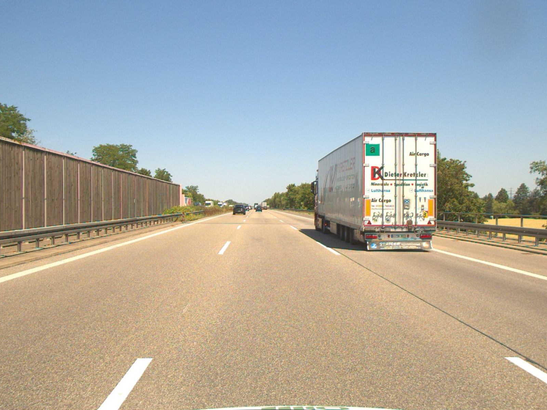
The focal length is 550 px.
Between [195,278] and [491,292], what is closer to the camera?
[491,292]

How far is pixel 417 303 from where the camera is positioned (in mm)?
8853

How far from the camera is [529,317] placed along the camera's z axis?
25.5 feet

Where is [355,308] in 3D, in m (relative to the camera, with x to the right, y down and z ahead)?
(1.24, 1.50, 8.43)

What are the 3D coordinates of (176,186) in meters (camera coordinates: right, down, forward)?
(-9.93, -1.84, 56.65)

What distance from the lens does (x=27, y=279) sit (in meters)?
11.4

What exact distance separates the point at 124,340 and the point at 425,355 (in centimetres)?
334

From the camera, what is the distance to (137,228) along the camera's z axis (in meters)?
31.7

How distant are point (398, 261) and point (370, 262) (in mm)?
1022

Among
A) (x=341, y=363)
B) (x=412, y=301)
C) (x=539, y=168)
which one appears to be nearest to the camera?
(x=341, y=363)

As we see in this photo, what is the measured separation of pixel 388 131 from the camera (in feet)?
59.5

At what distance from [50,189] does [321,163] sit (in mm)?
15114

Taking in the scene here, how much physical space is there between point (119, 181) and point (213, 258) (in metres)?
18.2

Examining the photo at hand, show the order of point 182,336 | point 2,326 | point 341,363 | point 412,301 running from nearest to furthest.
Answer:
point 341,363 → point 182,336 → point 2,326 → point 412,301

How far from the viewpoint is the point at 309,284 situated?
429 inches

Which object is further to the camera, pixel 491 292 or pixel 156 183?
pixel 156 183

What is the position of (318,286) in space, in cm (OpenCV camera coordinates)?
(85, 149, 1050)

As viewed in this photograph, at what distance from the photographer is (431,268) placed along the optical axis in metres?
13.9

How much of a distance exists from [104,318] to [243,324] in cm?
192

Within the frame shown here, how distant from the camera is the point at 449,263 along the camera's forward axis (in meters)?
14.9

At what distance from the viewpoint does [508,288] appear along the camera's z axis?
415 inches

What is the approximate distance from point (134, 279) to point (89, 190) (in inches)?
638

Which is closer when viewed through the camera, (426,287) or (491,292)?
(491,292)
